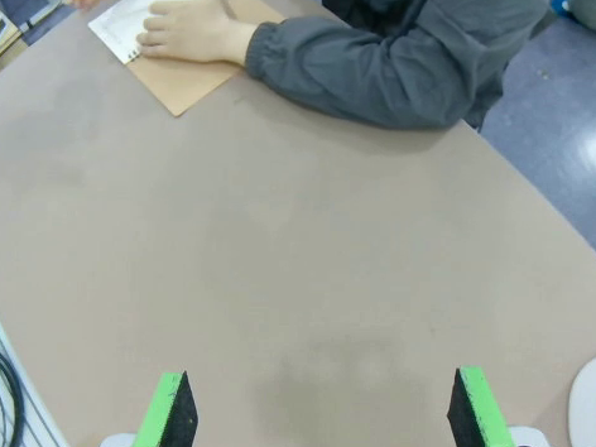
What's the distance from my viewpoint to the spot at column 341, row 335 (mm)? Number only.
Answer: 446
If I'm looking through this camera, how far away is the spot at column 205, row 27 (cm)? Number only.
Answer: 55.3
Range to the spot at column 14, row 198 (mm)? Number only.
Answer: 538
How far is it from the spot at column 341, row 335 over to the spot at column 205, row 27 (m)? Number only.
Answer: 0.416
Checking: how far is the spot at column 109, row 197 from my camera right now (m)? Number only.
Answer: 0.523
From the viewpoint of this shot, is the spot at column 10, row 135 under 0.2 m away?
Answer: No.
